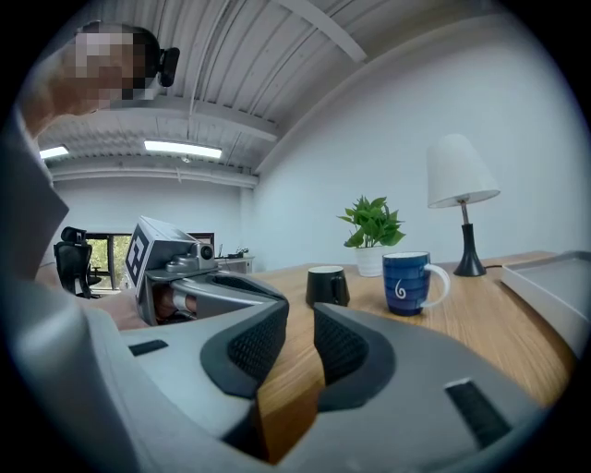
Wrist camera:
(1) Measure how far the black mug at (325, 287) and point (295, 194) are from each other. [inches]
Solution: 68.1 inches
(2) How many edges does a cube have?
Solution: Twelve edges
(3) At what distance from the camera does the blue mug at (405, 284) appear? [inches]
Solution: 6.3 inches
(4) Find the distance between the black mug at (325, 287) and the camera. [inches]
Solution: 9.2 inches
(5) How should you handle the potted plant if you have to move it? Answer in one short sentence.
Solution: Grip it gently by the pot, keep it upright and avoid crushing the leaves.
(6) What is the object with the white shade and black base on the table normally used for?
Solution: Giving light
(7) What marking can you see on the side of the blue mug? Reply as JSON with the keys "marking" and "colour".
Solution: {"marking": "a curl shaped like a 6", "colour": "white"}
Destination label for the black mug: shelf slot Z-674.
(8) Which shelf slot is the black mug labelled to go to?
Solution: Slot Z-674
